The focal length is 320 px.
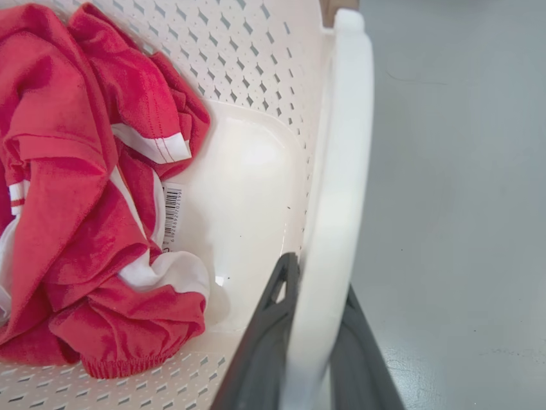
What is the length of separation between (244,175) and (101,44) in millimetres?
111

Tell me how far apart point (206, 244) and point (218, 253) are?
0.011 m

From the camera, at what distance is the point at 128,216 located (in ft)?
0.582

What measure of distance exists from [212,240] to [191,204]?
30mm

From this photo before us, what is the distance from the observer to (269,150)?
232 mm

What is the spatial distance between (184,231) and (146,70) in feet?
0.338

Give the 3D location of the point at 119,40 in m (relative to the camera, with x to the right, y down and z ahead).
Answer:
(-0.086, -0.092, 0.193)

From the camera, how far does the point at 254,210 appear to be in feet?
0.758

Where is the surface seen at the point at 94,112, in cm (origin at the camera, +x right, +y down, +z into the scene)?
(-9.2, -4.8, 17.7)

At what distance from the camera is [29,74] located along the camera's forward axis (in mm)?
174

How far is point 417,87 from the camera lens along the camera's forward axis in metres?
0.255

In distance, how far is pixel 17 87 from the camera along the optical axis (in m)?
0.175

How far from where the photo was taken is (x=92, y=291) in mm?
174

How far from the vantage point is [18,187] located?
16.6 cm

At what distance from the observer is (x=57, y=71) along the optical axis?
0.573 feet

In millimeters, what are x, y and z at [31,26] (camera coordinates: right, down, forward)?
(-128, -95, 183)

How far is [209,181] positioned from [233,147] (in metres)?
0.030

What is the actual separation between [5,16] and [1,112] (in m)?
0.051
